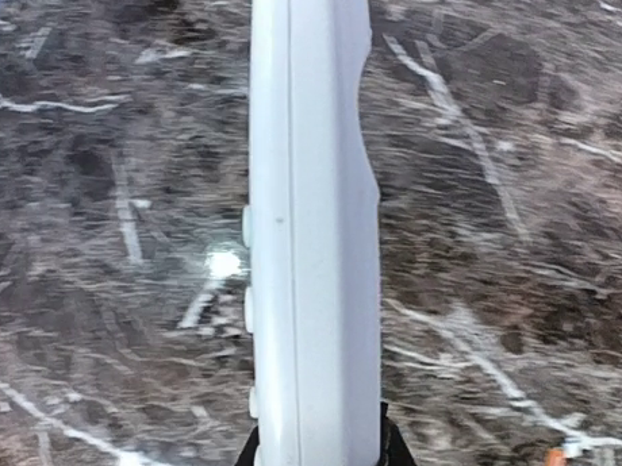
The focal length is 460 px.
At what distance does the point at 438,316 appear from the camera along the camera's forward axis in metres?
0.25

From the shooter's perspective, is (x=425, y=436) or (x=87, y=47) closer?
(x=425, y=436)

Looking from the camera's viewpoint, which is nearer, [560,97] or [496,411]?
[496,411]

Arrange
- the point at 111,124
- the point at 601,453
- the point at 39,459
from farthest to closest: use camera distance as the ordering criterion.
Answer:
the point at 111,124
the point at 39,459
the point at 601,453

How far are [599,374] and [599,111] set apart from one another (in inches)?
6.65

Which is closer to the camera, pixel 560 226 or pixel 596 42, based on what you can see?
pixel 560 226

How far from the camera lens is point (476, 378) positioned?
0.762ft

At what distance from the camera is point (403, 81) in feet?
0.95

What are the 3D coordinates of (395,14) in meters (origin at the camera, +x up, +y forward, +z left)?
(0.158, 0.306, -0.061)

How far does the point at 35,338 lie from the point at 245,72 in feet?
0.80

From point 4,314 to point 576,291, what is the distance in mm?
390

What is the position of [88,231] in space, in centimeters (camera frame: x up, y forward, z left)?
(0.0, 30.1, 15.6)

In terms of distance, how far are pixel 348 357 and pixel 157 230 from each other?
249 millimetres

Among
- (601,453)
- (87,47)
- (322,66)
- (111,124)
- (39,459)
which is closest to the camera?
(322,66)

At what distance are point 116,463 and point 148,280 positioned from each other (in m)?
0.12

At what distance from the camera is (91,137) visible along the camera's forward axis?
0.32 meters

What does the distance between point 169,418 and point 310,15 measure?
0.25 meters

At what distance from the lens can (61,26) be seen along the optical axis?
1.227 feet

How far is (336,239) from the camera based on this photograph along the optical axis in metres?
0.07

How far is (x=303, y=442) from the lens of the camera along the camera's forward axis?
0.07 meters

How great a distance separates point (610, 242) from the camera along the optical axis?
0.776 feet

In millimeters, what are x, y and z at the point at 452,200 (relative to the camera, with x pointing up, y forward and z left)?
(19, 262, -83)

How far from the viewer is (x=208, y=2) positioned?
34.2 cm
